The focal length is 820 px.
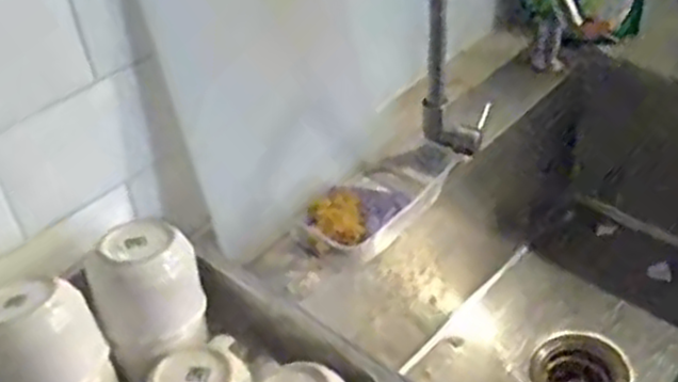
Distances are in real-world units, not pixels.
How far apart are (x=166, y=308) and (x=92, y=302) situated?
56 mm

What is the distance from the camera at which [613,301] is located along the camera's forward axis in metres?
1.091

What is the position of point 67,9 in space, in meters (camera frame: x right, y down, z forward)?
(-0.197, -0.132, 0.617)

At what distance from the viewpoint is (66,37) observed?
628 mm

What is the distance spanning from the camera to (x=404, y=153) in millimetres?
862

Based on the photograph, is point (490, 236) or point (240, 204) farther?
point (490, 236)

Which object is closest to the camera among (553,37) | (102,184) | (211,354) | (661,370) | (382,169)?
(211,354)

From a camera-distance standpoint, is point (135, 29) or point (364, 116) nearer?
point (135, 29)

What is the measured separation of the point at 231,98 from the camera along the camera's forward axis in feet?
2.518

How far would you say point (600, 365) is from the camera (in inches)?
37.15

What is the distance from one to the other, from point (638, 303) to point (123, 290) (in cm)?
74.1

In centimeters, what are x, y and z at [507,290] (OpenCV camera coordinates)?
(23.7, 13.9, 112.4)

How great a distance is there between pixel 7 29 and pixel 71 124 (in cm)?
9.5

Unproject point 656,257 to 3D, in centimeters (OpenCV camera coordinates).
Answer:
(42.2, 8.9, 105.8)

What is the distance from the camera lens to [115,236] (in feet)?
2.110

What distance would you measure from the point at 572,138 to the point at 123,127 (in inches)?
23.24

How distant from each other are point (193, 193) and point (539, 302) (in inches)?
22.76

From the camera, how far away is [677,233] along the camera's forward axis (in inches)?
42.08

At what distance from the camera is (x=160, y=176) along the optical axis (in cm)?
73.6

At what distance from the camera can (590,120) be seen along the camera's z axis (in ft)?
3.352

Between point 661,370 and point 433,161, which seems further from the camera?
point 661,370

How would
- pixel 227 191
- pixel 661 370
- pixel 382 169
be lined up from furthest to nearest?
pixel 661 370, pixel 382 169, pixel 227 191

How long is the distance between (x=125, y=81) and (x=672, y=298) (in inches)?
30.10
